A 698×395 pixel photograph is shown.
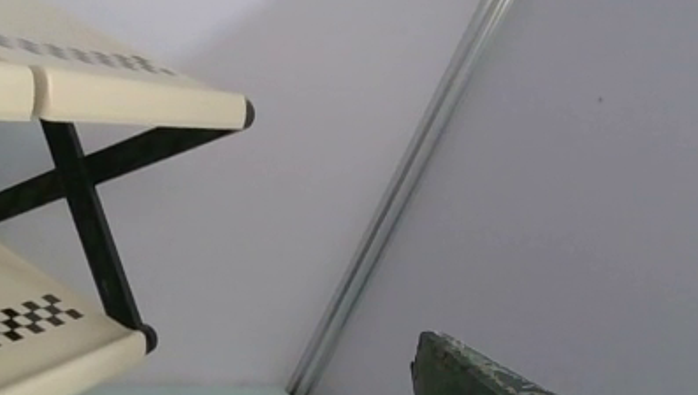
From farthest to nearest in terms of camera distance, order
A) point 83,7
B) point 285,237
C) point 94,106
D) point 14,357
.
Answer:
point 285,237 > point 83,7 > point 14,357 > point 94,106

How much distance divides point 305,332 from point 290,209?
229 millimetres

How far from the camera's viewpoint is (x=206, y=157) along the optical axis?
0.877 metres

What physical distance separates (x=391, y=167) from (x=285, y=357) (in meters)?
0.322

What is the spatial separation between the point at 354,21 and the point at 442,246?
0.330m

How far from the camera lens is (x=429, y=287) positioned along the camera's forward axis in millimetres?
1072

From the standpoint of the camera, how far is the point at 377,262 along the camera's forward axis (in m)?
1.133

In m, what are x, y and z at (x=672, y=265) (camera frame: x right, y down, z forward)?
(0.337, 0.076, 0.880)

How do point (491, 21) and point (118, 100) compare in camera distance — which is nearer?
point (118, 100)

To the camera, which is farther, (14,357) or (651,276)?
(651,276)

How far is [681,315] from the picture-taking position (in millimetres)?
866

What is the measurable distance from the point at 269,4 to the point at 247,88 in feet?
0.314

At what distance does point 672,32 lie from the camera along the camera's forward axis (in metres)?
0.932

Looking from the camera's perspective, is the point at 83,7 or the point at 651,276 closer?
the point at 83,7

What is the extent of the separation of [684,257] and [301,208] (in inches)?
17.33

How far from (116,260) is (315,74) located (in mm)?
422

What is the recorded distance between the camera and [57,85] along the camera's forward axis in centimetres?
33.6

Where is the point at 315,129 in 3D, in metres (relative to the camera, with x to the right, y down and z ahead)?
(-0.046, -0.086, 0.974)

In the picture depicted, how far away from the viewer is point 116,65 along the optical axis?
464 mm

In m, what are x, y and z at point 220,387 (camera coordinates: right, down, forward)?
(-0.184, 0.272, 1.055)

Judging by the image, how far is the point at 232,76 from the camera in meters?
0.853

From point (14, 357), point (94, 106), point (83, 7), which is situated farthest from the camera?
point (83, 7)

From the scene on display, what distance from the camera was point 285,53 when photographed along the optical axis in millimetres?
892
